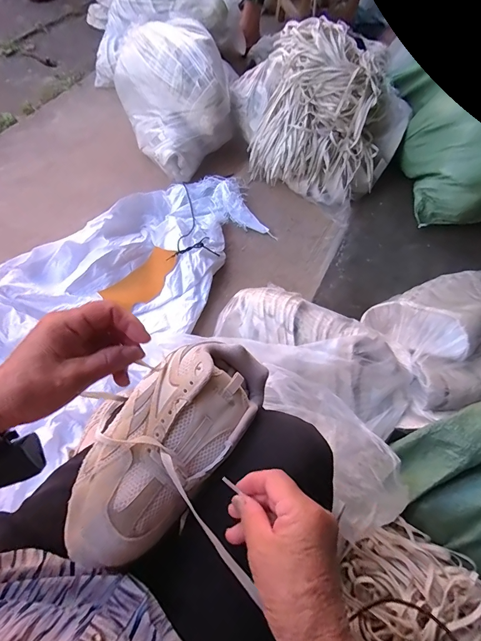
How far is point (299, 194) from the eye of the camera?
1108 millimetres

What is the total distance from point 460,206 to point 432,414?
0.696 metres

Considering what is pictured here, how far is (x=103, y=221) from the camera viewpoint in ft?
3.026

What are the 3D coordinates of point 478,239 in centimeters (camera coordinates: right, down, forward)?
(74.6, -25.3, 109.4)

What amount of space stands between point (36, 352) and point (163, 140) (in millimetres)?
1015

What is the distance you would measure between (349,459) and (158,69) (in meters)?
1.167

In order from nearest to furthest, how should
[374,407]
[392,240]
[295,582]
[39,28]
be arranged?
1. [295,582]
2. [374,407]
3. [392,240]
4. [39,28]

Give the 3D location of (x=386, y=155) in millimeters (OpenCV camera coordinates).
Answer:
(466, -524, 1113)

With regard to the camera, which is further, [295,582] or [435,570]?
[435,570]

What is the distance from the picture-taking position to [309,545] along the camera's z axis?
0.242 m

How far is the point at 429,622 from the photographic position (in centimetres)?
49.8

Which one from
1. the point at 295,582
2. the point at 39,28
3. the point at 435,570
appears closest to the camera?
the point at 295,582

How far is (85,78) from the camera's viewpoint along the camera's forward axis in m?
1.407

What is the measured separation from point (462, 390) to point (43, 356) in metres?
0.664

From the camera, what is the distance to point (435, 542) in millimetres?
593

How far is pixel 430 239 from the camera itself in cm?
107.1

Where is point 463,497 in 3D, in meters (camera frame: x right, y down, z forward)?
(0.366, 0.290, 0.573)

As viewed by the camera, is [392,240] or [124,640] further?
[392,240]

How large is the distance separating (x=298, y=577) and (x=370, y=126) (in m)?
1.229

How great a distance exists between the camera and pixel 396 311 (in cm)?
81.8

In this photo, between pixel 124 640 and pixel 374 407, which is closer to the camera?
pixel 124 640

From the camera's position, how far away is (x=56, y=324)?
271 millimetres

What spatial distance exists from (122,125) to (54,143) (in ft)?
0.786
